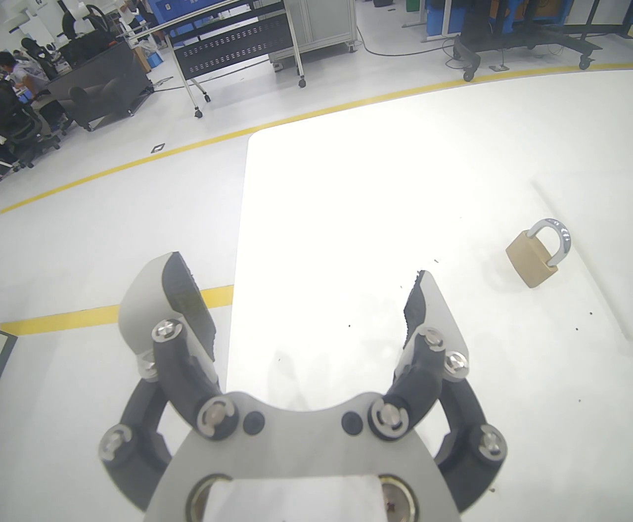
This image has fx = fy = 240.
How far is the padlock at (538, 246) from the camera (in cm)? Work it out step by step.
True size ~ 4.2 cm
Endpoints: (526, 230), (557, 270)
Size in pixels = sqrt((557 - 526)**2 + (270 - 230)**2) = 51 px
Distance = focal length * true size / size in pixels = 240 * 4.2 / 51 = 19.8 cm
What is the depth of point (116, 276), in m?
1.254
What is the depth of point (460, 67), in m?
1.825
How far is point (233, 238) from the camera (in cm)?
123.4
